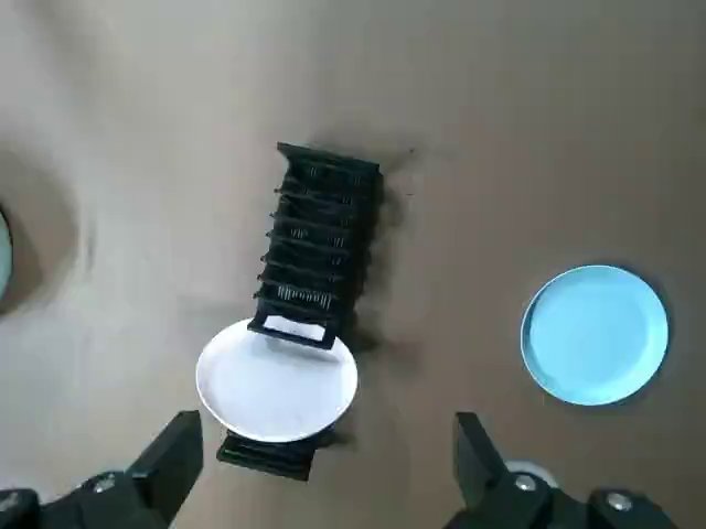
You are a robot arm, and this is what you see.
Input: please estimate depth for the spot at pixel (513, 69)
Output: Roughly 0.535m.
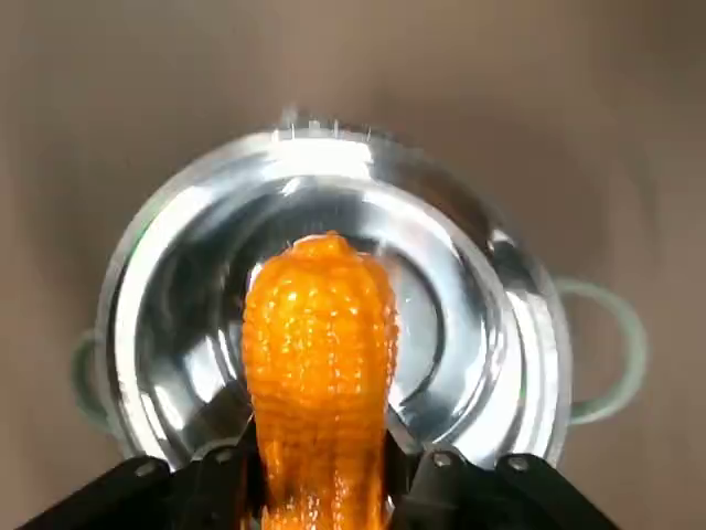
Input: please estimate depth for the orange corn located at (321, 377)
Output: Roughly 0.111m.
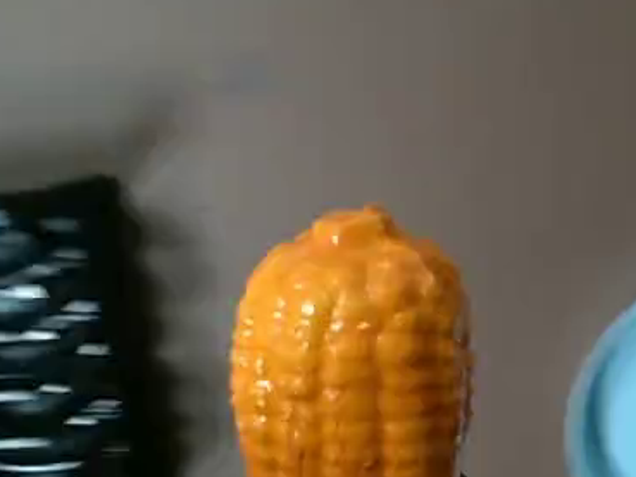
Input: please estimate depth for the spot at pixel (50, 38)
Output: Roughly 0.343m.
